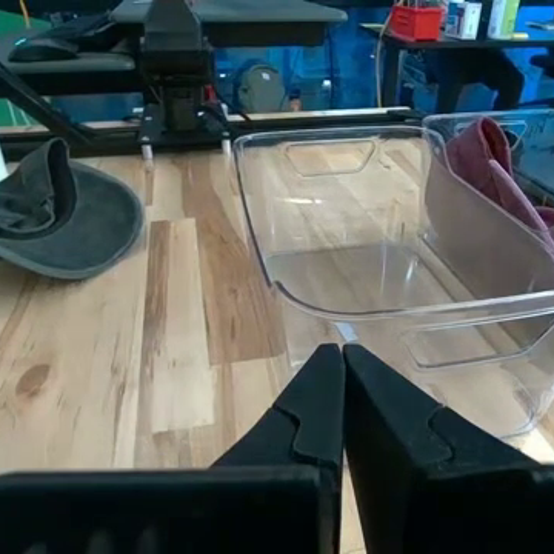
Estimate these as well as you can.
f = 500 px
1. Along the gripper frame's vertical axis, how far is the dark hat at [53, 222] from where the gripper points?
down by 59 mm
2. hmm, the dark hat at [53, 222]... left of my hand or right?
left
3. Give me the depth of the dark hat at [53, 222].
465 mm
